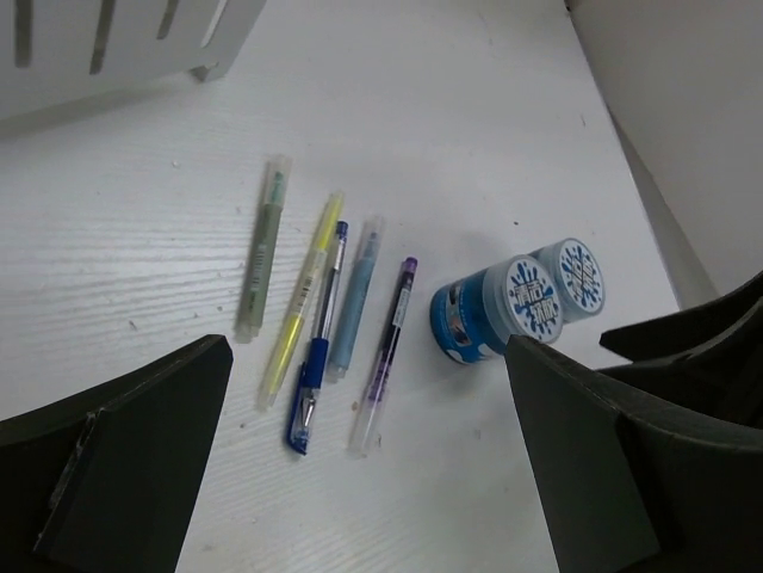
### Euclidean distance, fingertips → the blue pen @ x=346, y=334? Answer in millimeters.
Something like 140 mm.

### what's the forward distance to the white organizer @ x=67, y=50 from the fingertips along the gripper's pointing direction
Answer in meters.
0.111 m forward.

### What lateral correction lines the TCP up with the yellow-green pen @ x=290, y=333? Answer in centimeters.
4.8 cm left.

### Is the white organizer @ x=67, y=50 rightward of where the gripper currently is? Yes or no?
no

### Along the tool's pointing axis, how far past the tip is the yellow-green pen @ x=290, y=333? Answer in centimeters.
Around 6.9 cm to go.

